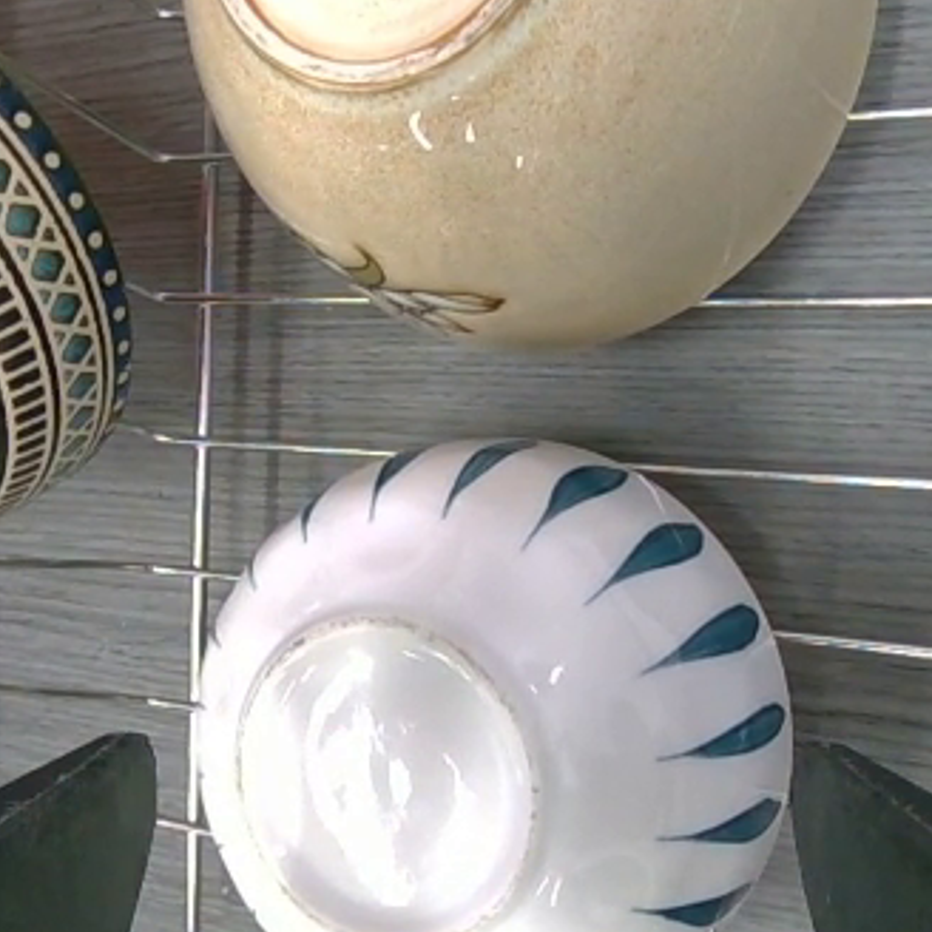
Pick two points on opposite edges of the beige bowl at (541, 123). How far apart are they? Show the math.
Actual size ≈ 10.0 cm
Opposite edges: (228, 149), (833, 149)
Size in pixels = 833 − 228 = 605 px
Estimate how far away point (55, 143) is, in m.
0.195
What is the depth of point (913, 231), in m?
0.206
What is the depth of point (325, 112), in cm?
16.0
